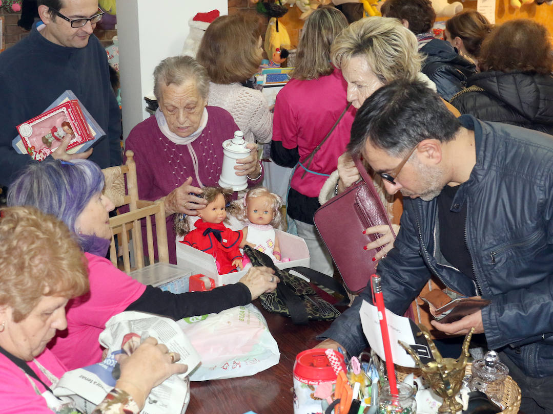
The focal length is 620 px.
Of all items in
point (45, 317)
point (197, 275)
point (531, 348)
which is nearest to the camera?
point (45, 317)

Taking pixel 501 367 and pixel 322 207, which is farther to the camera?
pixel 322 207

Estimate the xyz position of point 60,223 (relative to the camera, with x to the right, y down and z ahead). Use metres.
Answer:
(-0.49, 0.04, 1.44)

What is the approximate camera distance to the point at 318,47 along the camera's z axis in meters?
2.94

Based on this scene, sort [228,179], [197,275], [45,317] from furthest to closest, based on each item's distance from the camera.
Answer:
[228,179], [197,275], [45,317]

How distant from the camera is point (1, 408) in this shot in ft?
3.93

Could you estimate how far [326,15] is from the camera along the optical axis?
2.94m

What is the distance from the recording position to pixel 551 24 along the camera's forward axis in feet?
27.7

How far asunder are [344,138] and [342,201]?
702mm

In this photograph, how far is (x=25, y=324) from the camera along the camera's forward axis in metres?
1.34

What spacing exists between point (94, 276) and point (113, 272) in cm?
6

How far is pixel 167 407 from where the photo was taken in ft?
4.65

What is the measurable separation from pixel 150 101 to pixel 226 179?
2.58 feet

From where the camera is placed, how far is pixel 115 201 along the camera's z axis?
257 centimetres

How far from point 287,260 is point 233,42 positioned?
1.10m

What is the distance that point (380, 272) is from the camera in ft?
6.46

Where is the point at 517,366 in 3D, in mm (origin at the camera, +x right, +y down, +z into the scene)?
(696, 461, 1779)

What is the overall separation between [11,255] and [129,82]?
8.11 feet

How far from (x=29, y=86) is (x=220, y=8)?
132 centimetres

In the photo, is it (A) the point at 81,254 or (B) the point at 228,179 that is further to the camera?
(B) the point at 228,179

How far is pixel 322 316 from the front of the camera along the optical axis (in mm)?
2077

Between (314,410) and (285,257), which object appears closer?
(314,410)

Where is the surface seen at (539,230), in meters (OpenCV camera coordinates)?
(0.67, 0.06, 1.57)
